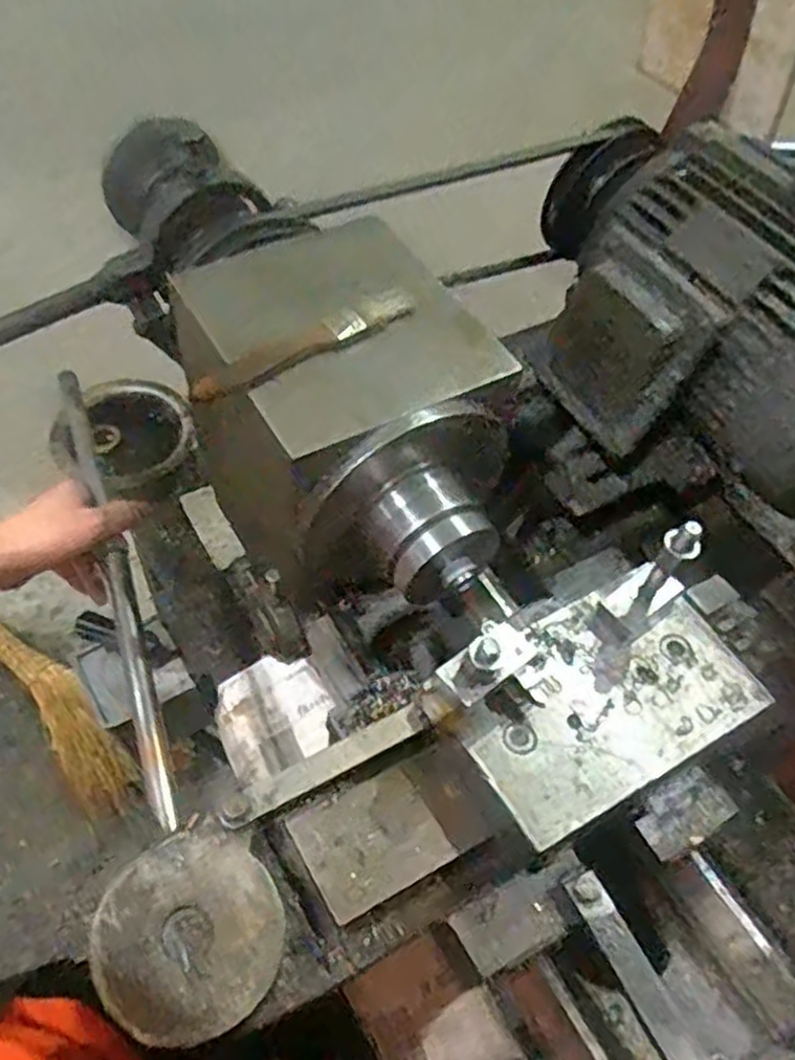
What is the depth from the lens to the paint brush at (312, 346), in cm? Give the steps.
Edge pixels: (190, 397), (409, 297)
Actual size across the line of sight ≈ 14.1 cm
Size in pixels = sqrt((409 - 190)^2 + (397 - 297)^2) = 241 px
Focal length ≈ 770 px
Depth = focal length * actual size / size in pixels = 770 * 14.1 / 241 = 45.0 cm
